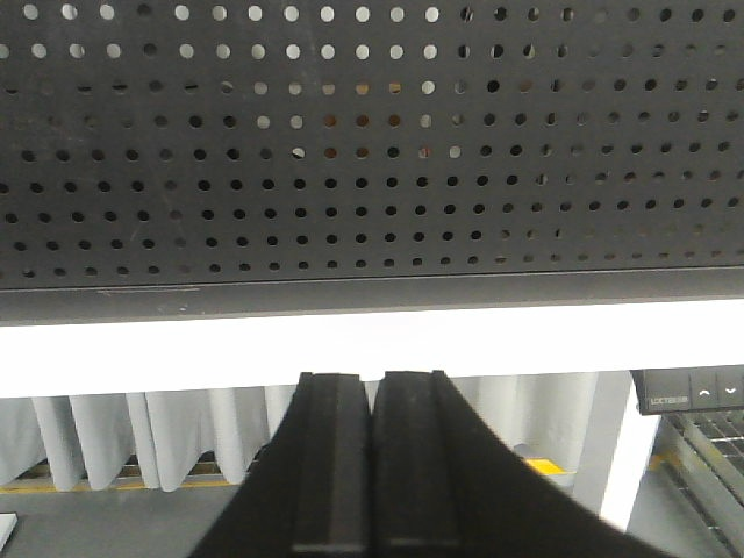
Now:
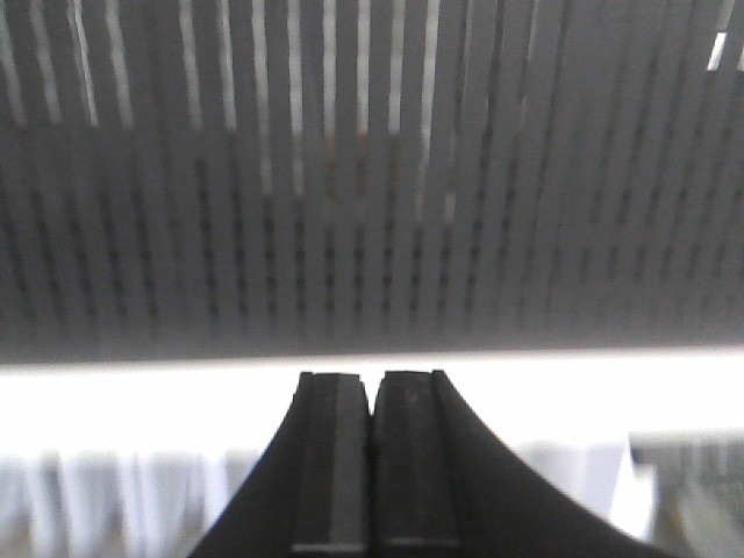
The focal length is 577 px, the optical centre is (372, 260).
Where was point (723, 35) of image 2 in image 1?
out of view
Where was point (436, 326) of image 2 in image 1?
[440, 283]
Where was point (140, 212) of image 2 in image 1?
[135, 170]
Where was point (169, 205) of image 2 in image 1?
[165, 163]
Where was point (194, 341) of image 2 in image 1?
[197, 300]
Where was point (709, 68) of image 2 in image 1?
out of view
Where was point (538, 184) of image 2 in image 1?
[547, 137]
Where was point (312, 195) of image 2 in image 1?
[312, 152]
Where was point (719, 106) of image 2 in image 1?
out of view
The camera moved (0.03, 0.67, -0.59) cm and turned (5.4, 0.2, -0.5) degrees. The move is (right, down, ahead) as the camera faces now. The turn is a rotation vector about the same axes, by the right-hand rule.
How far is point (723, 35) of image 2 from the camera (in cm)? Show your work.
In image 1: out of view, so can't triangulate
Depth ~ 28.9 cm
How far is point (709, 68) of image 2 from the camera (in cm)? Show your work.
In image 1: out of view, so can't triangulate
Depth ~ 29.4 cm
